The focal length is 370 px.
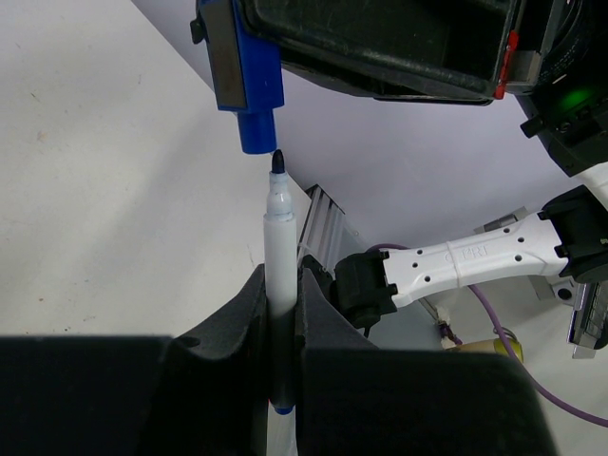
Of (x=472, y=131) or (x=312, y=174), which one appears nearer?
(x=472, y=131)

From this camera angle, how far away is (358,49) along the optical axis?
3.38 inches

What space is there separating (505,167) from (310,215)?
357mm

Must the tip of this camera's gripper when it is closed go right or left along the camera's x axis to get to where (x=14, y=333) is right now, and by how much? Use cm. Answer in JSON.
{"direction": "left", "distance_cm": 21.4}

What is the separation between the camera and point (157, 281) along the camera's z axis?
1.288ft

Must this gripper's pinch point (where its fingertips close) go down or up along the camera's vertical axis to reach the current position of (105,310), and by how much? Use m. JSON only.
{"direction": "down", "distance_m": 0.056}

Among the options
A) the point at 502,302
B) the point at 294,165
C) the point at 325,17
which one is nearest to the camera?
the point at 325,17

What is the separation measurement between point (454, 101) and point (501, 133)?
582 mm

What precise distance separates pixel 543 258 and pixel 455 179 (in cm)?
31.2

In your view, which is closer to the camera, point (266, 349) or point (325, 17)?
point (325, 17)

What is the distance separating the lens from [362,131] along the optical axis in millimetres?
662

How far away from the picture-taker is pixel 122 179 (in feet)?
1.34

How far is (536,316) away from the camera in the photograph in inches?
39.20

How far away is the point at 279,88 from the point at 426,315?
3.037 feet

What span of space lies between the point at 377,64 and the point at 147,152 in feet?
1.38

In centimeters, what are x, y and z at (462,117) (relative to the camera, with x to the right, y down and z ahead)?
(26.2, -18.6, 60.8)

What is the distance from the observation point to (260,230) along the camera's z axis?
1.847 ft

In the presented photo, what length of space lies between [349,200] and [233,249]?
34.1cm

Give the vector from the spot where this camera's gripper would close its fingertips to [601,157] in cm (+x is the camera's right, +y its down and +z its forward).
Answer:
(18.2, -6.1, 6.7)

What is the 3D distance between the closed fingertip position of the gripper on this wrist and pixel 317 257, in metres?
0.50

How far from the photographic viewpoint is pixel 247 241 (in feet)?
1.74

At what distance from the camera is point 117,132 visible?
1.410 ft

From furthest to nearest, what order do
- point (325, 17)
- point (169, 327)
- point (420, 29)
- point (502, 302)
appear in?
point (502, 302) → point (169, 327) → point (420, 29) → point (325, 17)

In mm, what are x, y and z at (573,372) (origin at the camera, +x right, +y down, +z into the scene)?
(813, 428, 1105)

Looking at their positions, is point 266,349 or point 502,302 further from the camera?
point 502,302

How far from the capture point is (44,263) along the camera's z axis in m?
0.32

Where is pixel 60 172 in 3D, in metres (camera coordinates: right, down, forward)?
(-0.236, -0.056, 0.358)
